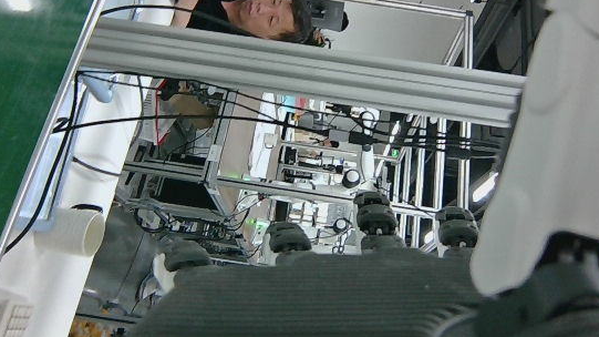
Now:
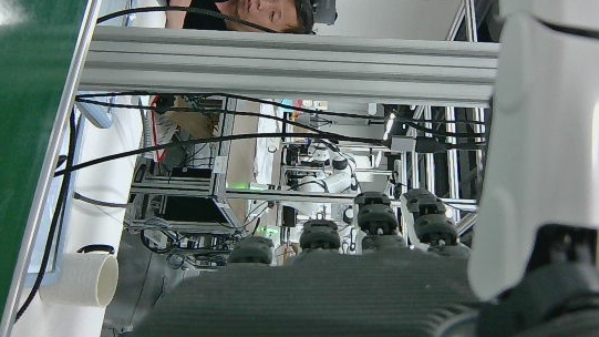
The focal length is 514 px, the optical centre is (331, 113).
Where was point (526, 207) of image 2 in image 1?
moved
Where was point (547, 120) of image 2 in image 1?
moved
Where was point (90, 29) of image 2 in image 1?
[94, 19]
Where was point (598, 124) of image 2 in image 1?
moved
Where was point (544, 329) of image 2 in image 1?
on the gripper
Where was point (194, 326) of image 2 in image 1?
on the gripper
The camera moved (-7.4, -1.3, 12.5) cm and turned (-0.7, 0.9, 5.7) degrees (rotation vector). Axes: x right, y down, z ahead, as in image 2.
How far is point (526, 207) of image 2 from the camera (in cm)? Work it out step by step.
In image 1: it moved, so can't triangulate
Depth ≈ 14.6 cm
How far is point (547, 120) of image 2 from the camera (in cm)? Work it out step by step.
In image 1: it moved, so can't triangulate
Depth ≈ 14.5 cm
